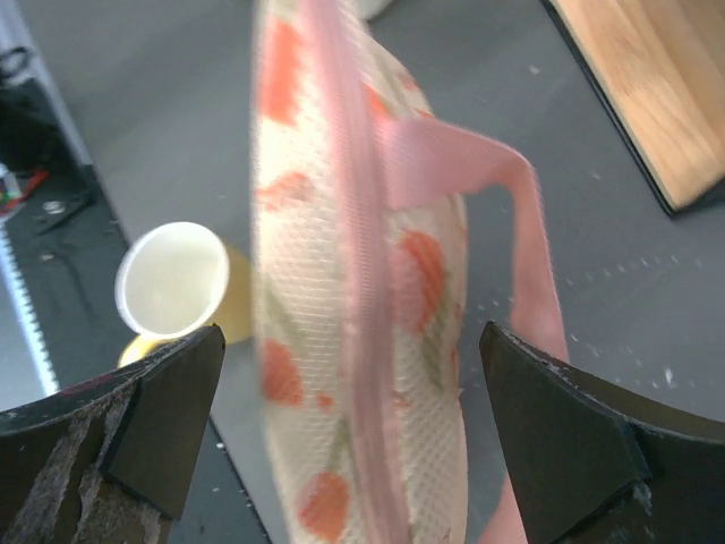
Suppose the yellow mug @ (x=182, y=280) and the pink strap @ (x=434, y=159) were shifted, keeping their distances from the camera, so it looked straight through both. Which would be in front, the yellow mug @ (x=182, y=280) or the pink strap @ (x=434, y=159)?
The pink strap

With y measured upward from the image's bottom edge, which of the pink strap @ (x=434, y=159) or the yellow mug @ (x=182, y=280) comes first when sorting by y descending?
The pink strap

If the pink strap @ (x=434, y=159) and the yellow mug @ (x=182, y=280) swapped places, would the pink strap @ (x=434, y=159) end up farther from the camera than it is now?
Yes

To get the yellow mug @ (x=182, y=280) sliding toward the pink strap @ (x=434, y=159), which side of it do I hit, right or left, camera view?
Left

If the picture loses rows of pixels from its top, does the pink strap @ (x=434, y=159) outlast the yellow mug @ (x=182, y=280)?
No

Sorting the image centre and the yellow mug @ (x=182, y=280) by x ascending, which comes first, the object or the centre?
The object

